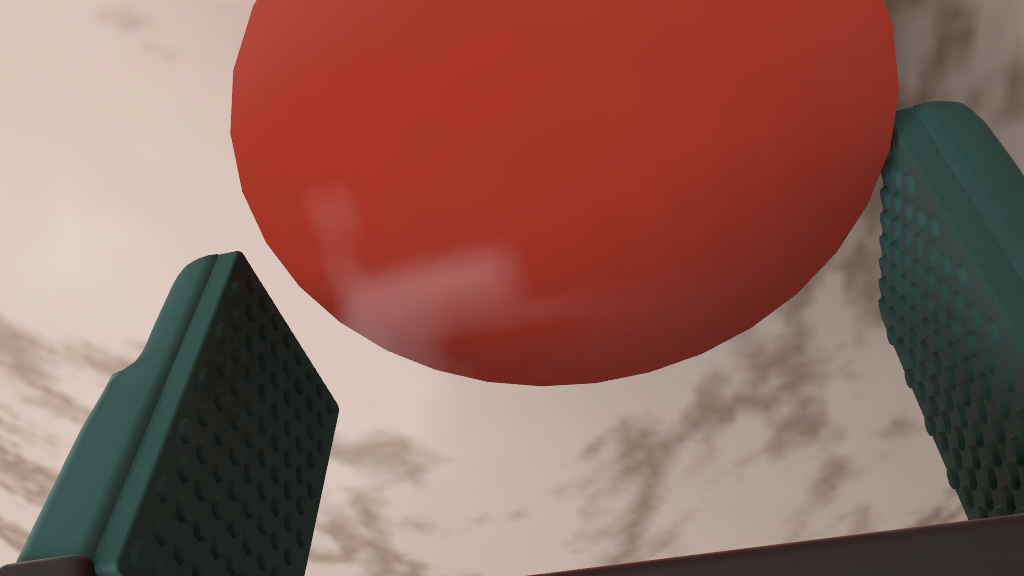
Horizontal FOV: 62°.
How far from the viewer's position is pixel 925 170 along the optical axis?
0.328 feet

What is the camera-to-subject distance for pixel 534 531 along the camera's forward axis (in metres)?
0.321

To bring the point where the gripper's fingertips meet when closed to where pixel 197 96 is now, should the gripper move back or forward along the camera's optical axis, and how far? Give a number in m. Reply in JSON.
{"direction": "forward", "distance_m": 0.066}

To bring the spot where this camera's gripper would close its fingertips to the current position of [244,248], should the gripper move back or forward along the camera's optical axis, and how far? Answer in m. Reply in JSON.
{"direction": "forward", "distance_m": 0.096}

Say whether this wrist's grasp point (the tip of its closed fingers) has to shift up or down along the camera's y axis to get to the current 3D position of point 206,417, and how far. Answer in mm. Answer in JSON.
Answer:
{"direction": "down", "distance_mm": 17}

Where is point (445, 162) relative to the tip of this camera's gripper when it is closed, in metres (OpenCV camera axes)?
(-0.017, -0.014, -0.026)

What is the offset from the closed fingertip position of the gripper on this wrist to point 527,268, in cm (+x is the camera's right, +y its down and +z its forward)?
(-0.7, -0.2, -1.4)

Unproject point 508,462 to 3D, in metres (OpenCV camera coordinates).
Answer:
(-0.001, 0.059, 0.292)

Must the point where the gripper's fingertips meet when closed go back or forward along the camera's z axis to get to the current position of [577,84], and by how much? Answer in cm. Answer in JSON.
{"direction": "back", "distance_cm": 3.3}

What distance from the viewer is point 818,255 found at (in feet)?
0.383

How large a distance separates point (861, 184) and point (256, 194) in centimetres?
7.6

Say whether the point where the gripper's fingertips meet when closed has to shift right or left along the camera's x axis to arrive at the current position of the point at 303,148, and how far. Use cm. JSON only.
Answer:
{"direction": "left", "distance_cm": 3.4}

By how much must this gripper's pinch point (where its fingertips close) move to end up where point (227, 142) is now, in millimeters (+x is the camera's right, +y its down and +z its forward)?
(-77, -34, 74)

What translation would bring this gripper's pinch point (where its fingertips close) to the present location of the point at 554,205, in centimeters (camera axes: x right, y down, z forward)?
(-0.3, -1.0, -2.1)

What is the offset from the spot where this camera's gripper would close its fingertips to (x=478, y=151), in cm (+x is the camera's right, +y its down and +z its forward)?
(-1.3, -1.6, -2.7)

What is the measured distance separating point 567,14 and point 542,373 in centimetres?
5.7

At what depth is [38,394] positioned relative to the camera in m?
0.264

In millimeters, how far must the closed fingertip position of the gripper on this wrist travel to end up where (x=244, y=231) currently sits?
122

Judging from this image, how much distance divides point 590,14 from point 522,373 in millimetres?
57

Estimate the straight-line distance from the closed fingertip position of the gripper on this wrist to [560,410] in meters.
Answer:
0.149
